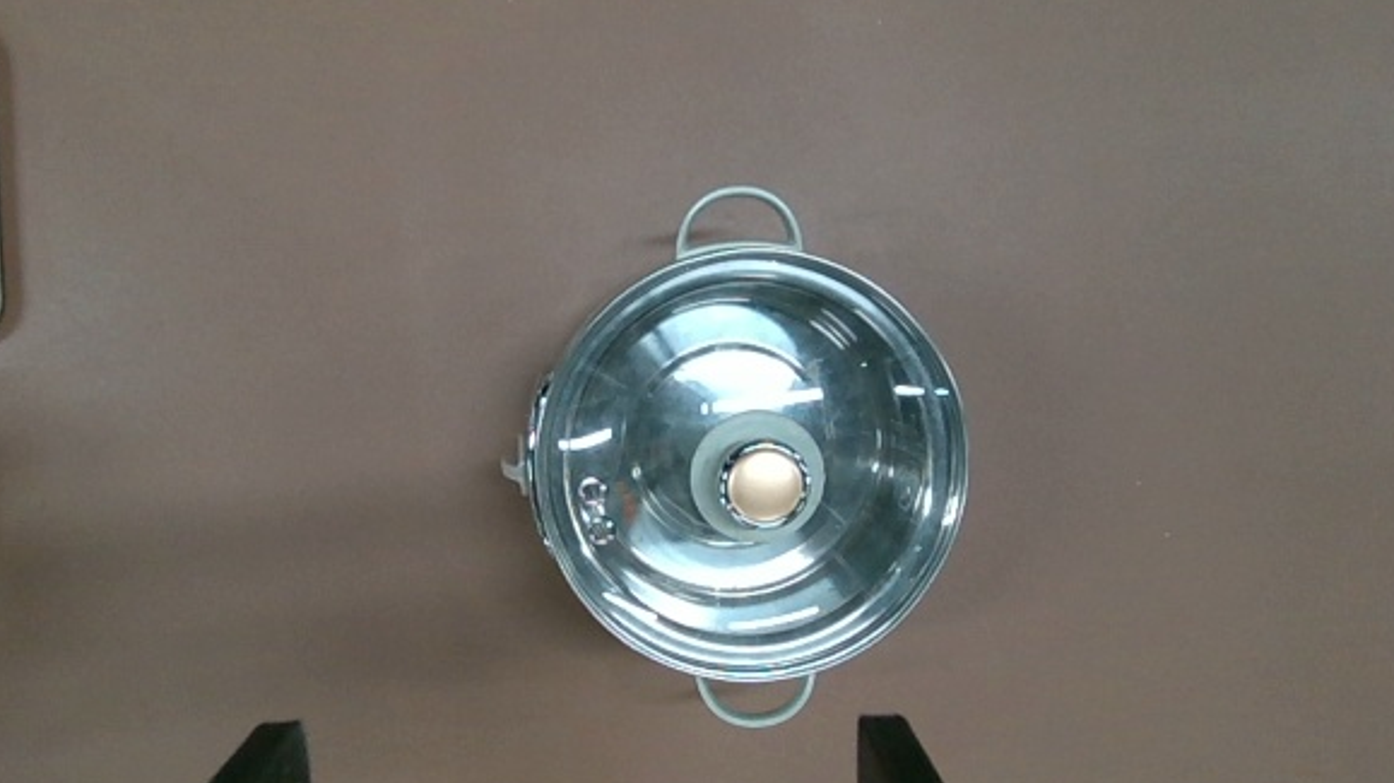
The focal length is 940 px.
width of the pot at (740, 468) in scene: 255 mm
